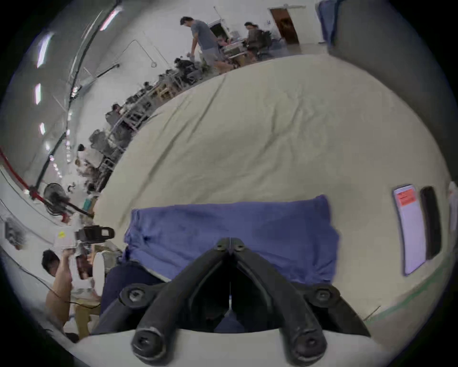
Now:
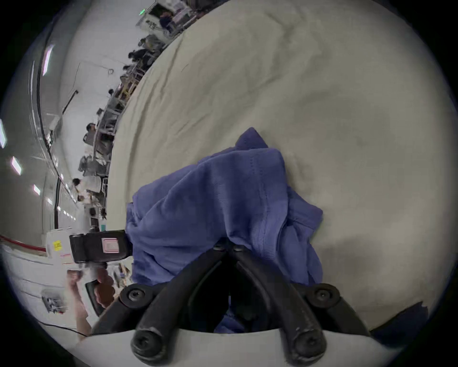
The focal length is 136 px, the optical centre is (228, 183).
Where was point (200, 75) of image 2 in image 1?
[216, 147]
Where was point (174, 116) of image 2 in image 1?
[194, 165]
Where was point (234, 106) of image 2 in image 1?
[222, 181]
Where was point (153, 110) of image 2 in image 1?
[181, 147]
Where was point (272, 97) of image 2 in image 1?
[237, 185]
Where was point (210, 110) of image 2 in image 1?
[213, 176]
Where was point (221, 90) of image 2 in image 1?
[221, 168]
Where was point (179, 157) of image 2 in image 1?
[189, 191]
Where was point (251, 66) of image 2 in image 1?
[239, 161]
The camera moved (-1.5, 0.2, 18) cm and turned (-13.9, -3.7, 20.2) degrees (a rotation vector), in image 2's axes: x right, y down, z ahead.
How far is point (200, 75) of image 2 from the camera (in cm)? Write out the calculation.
In image 1: (216, 147)
Lens distortion: too large to triangulate
Depth by eye ≈ 18.0 cm
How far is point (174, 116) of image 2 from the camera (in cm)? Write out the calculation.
In image 1: (194, 165)
Lens distortion: too large to triangulate
Depth by eye ≈ 20.2 cm
